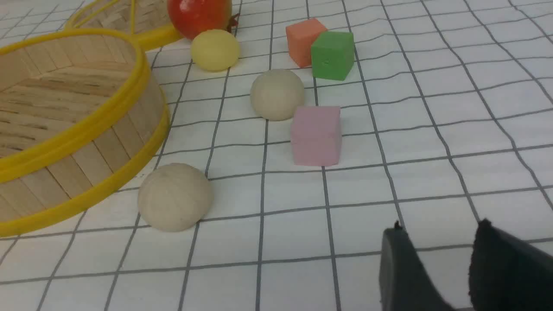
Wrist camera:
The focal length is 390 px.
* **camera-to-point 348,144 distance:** 34.7 cm
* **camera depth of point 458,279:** 24.6 cm
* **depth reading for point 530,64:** 38.2 cm
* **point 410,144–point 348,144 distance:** 5.2 cm
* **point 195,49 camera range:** 45.5 cm
